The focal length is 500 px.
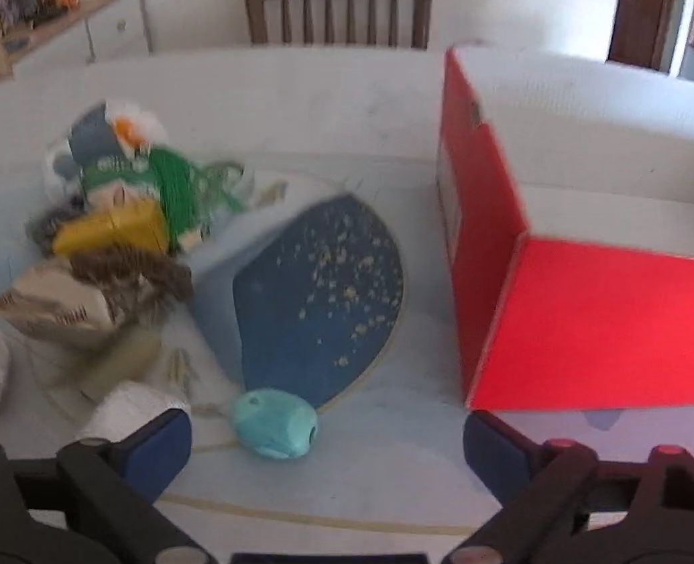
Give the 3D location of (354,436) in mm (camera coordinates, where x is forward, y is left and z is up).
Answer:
(227, -4, -73)

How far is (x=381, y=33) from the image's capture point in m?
1.17

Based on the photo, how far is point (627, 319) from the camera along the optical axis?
0.18m

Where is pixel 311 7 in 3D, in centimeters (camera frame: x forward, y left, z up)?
(113.7, 8.6, 70.3)

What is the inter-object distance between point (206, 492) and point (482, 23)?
52.17 inches

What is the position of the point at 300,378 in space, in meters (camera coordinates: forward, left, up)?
(0.252, 0.024, -0.049)

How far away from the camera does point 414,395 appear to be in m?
0.24

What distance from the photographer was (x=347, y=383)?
250mm

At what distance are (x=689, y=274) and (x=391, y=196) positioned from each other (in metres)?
0.24

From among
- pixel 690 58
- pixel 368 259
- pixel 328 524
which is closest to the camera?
pixel 328 524

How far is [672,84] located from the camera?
30.0cm

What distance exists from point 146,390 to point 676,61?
3.33 metres

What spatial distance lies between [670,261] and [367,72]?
0.47 meters

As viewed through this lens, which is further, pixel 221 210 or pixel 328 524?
pixel 221 210

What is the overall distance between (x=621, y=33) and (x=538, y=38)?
195.9cm

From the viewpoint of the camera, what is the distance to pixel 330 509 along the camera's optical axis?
20.1 centimetres

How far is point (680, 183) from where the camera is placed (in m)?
0.35

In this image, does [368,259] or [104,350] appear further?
[368,259]

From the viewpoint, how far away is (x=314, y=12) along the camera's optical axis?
1145 millimetres

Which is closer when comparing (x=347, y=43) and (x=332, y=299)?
(x=332, y=299)

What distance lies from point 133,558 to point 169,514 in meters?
0.17

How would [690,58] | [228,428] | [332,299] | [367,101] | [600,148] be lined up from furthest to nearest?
[690,58] → [367,101] → [600,148] → [332,299] → [228,428]

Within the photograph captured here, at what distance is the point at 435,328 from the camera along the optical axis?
0.28 metres
